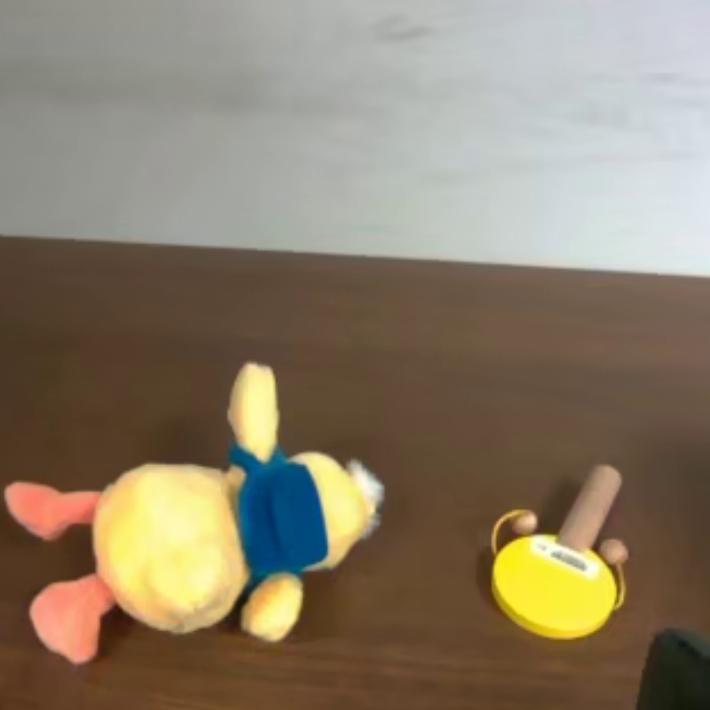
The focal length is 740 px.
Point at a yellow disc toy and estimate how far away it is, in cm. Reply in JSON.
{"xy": [558, 588], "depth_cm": 31.0}
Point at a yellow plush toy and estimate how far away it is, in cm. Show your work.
Pixel: (210, 535)
Edge pixels: (33, 620), (338, 463)
Size in pixels = sqrt((338 - 33)^2 + (620 - 463)^2) = 343 px
Physical size ≈ 14.0 cm
Distance = focal length * physical size / size in pixels = 740 * 14.0 / 343 = 30.2 cm
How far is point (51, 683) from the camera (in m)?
0.284
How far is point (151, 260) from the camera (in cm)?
62.1
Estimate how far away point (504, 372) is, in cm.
46.9
